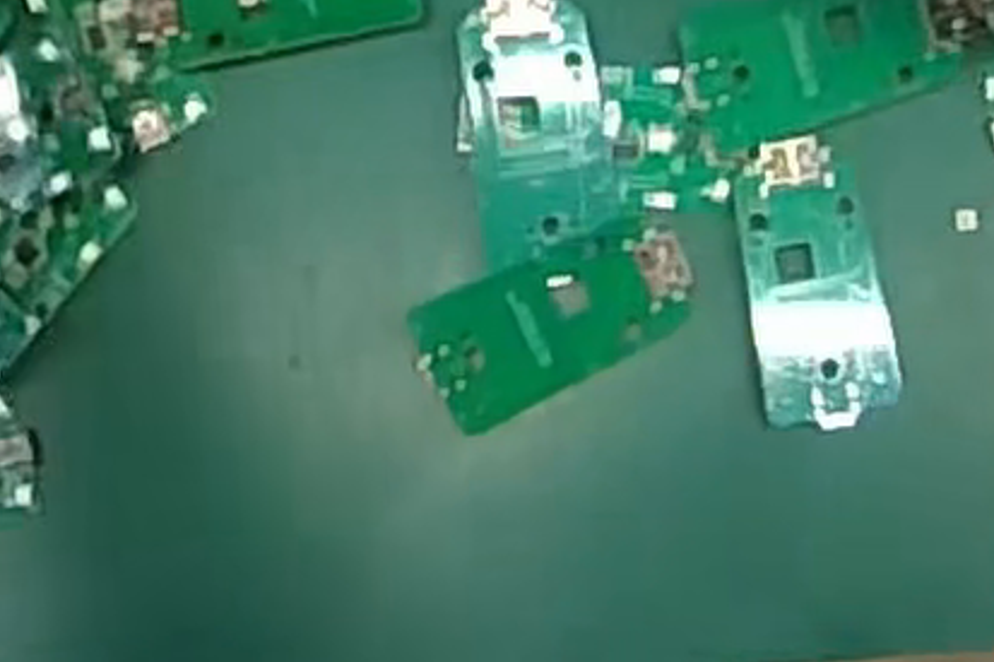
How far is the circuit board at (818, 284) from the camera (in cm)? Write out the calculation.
Edges: (792, 137), (842, 430)
Real span ≈ 6.8 cm
Apparent span = √((842 - 792)² + (430 - 137)²) = 297 px
Focal length ≈ 1660 px
Depth = focal length × real span / apparent span = 1660 × 6.8 / 297 = 38.0 cm
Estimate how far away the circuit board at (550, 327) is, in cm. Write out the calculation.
Edges: (426, 379), (684, 251)
Real span ≈ 6.5 cm
Apparent span = √((684 - 426)² + (379 - 251)²) = 288 px
Depth = focal length × real span / apparent span = 1660 × 6.5 / 288 = 37.5 cm
